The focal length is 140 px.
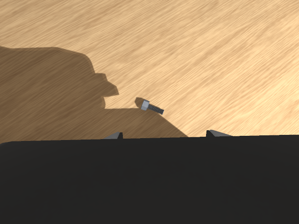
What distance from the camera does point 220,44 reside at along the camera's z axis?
8.69 inches

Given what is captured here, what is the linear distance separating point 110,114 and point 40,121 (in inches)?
3.48

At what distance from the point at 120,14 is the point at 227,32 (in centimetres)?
16.9

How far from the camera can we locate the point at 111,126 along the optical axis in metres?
0.19

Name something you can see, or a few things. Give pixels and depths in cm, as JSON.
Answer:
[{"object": "bolt", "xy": [148, 106], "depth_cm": 18.8}]

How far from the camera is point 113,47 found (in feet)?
0.69

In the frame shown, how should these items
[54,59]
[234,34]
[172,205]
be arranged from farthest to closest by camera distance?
[234,34], [54,59], [172,205]

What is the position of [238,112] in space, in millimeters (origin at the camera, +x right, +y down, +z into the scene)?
(127, 1, 204)

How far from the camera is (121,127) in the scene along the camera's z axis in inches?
7.48

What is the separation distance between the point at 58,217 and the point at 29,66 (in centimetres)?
24.6

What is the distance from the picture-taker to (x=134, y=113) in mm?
194

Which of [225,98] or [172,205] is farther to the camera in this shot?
[225,98]

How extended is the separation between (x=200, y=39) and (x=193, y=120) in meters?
0.13

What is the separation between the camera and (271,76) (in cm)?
21.7

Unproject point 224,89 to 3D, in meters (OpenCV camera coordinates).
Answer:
(0.110, -0.033, 0.208)

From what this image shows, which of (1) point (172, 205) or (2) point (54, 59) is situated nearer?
(1) point (172, 205)

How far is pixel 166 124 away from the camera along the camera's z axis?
19.5 centimetres

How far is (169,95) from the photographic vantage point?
0.662 feet
